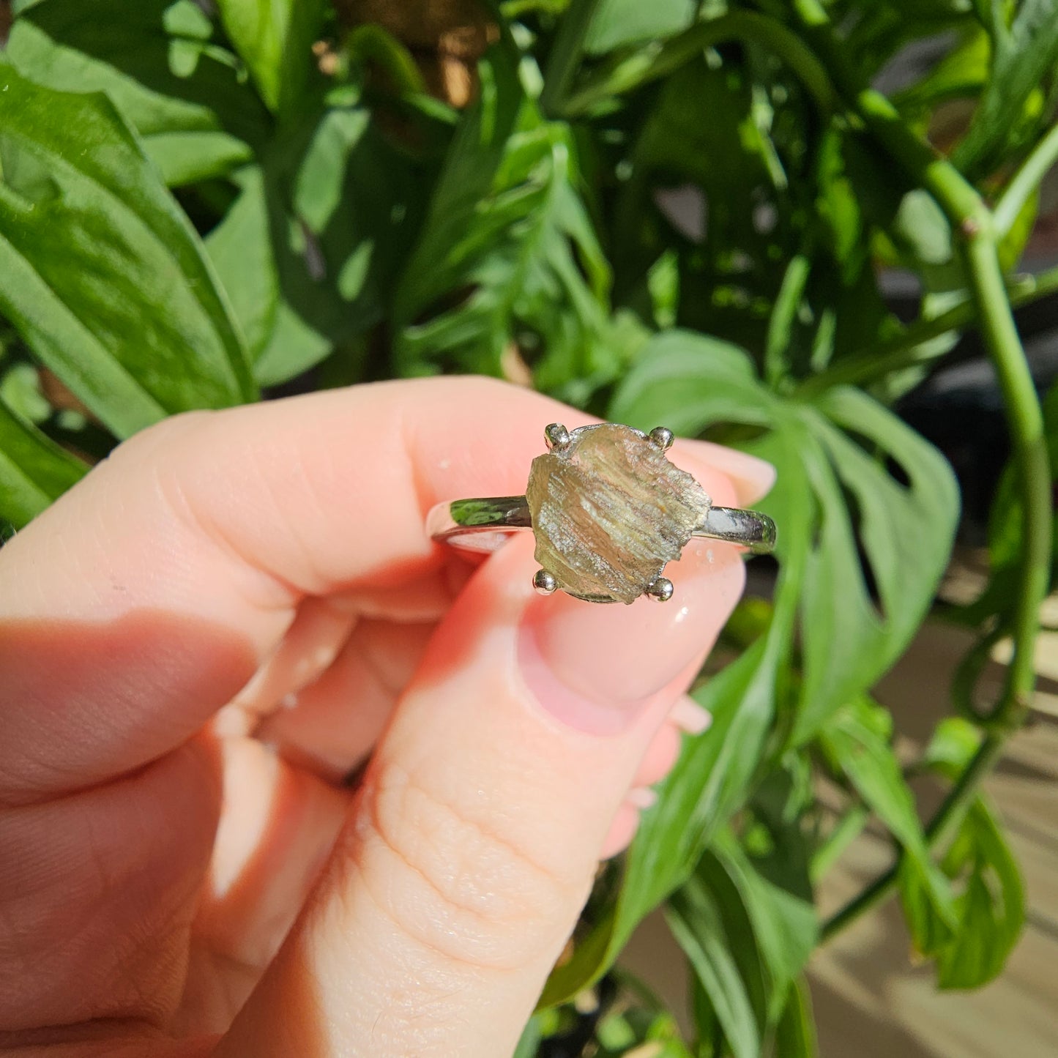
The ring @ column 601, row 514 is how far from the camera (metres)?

0.057 m

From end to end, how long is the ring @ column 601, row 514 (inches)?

0.8 in

